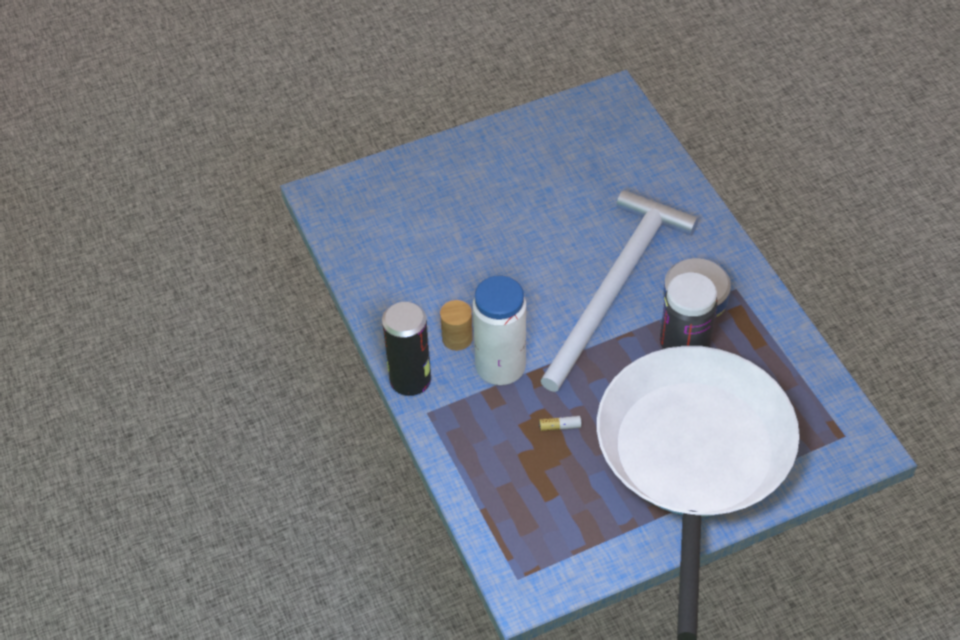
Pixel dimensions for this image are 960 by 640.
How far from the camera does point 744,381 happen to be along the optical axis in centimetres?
187.7

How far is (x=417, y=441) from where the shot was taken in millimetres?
1863

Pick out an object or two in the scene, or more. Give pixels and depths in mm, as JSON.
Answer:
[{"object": "hammer", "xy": [616, 277], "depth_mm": 1980}, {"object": "battery", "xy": [560, 423], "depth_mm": 1858}]

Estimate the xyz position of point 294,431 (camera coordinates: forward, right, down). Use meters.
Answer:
(2.774, -0.339, 0.204)

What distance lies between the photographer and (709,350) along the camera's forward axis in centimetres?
188.2

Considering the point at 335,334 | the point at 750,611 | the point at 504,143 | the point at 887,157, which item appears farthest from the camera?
the point at 887,157

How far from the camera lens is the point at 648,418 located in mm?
1871

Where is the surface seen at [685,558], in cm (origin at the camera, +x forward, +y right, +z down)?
(169.5, 23.0, 26.6)

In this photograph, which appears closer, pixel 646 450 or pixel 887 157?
pixel 646 450

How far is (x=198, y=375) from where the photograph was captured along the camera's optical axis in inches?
112.41

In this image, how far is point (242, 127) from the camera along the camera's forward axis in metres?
3.248

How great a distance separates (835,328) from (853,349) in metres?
0.057

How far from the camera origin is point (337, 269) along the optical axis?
2032 millimetres

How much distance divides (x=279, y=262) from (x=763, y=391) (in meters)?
1.391

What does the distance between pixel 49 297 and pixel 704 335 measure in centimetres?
156.7

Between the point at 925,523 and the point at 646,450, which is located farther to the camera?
the point at 925,523

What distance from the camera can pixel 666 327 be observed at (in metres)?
1.893

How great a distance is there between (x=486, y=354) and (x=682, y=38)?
1724 millimetres
